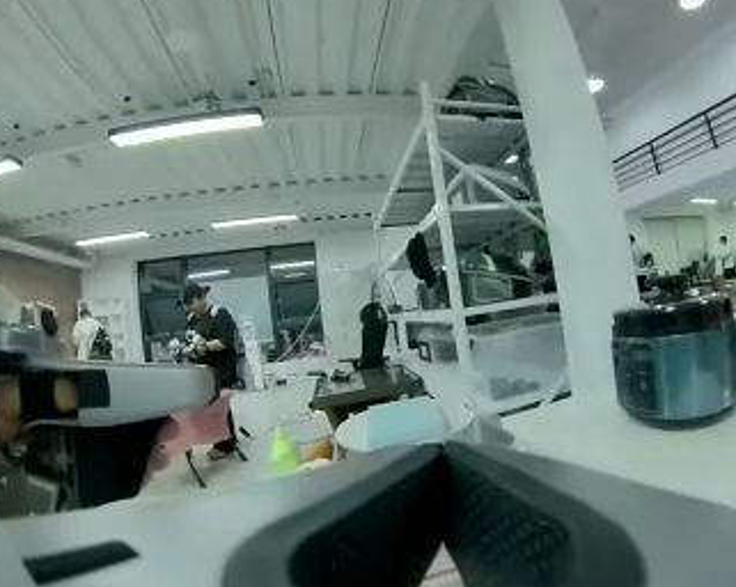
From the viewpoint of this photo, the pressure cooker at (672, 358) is 45 centimeters away.
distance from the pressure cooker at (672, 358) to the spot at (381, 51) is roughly 261 centimeters
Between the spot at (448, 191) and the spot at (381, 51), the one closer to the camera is the spot at (448, 191).
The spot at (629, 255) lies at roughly 110 centimeters from the camera.
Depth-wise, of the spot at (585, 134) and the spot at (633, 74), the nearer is the spot at (585, 134).
